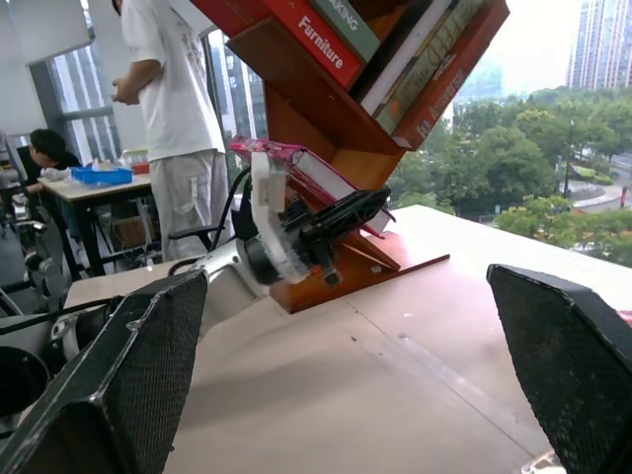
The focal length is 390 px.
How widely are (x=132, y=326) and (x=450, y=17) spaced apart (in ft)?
1.860

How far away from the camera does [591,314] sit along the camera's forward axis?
6.6 cm

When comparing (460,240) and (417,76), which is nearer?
(417,76)

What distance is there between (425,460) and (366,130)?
0.385 m

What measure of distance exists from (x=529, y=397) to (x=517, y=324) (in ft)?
0.051

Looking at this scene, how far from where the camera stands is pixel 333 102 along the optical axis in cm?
49.3

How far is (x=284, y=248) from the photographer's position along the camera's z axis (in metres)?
0.328

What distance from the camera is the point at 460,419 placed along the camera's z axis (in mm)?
321

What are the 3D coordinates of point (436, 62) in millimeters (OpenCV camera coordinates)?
(169, -233, 512)

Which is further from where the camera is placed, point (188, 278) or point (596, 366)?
point (188, 278)

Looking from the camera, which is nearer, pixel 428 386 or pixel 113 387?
pixel 113 387

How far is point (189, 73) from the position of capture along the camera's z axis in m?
1.426

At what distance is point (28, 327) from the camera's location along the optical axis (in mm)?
322

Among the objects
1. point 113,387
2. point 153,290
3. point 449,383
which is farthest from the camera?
point 449,383

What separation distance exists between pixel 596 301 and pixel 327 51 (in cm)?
41.9

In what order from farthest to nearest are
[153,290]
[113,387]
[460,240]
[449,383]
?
[460,240] > [449,383] > [153,290] > [113,387]

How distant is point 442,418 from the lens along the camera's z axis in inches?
12.75

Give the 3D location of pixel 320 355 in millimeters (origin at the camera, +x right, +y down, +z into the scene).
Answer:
(11, 130, 424)

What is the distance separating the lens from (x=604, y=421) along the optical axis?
0.200ft

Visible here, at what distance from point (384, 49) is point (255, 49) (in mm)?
166

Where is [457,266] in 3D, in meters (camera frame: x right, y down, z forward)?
(0.228, 0.045, 0.597)

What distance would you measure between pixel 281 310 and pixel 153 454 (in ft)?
1.525

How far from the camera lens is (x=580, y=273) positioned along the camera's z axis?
527mm
